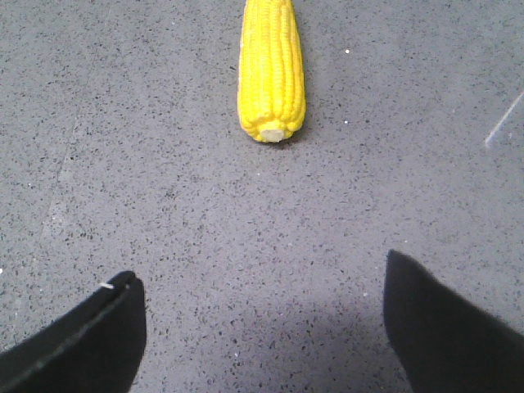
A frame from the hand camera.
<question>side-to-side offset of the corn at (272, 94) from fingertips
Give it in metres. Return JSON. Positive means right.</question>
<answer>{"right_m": 0.005}</answer>
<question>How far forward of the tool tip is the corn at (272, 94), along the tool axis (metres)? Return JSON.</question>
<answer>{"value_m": 0.200}</answer>
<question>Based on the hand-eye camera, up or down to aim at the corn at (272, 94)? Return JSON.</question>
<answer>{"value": "up"}</answer>
